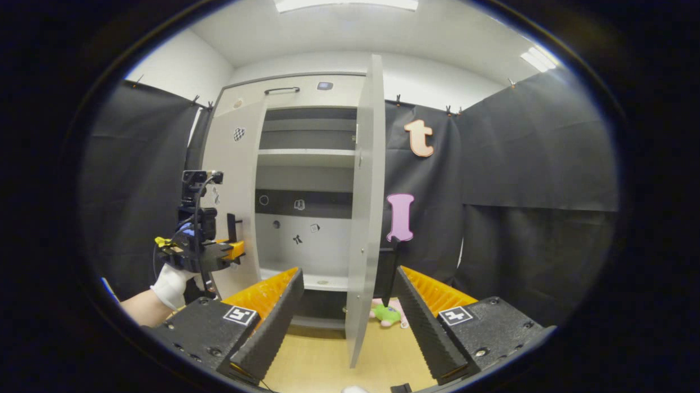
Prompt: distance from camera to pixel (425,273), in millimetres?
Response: 995 millimetres

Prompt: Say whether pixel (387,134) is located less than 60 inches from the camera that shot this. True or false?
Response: true

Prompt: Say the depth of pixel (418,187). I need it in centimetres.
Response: 100.0 centimetres

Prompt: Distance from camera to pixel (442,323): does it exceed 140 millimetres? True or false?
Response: false

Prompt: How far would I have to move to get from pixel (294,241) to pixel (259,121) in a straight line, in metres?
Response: 0.600 metres

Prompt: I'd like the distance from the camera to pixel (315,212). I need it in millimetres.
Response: 772 millimetres

